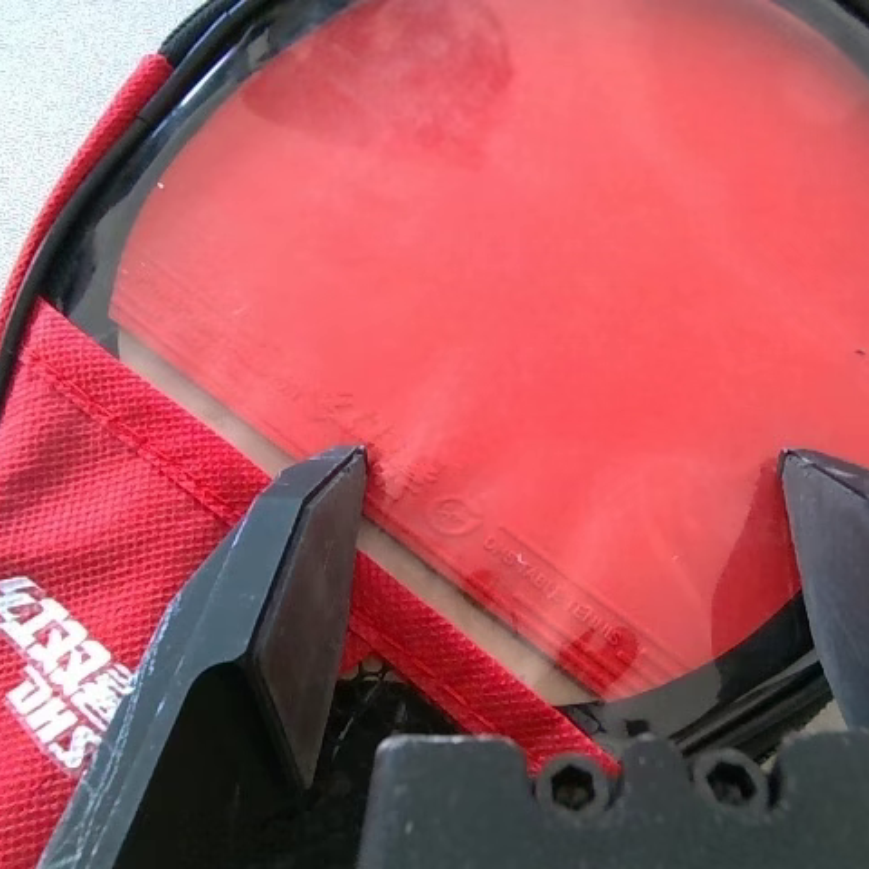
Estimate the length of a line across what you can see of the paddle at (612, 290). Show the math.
Physical span ≈ 13.8 cm
Edge pixels: (295, 45), (813, 446)
Span in the image = sqrt((813 - 295)^2 + (446 - 45)^2) = 655 px
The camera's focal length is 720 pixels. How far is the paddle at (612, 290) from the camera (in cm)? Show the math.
Distance = focal length * physical span / span in the image = 720 * 13.8 / 655 = 15.2 cm
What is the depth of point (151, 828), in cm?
6.0
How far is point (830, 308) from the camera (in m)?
0.141
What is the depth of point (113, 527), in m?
0.124
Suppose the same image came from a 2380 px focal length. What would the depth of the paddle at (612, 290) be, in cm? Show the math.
Distance = focal length * physical span / span in the image = 2380 * 13.8 / 655 = 50.1 cm
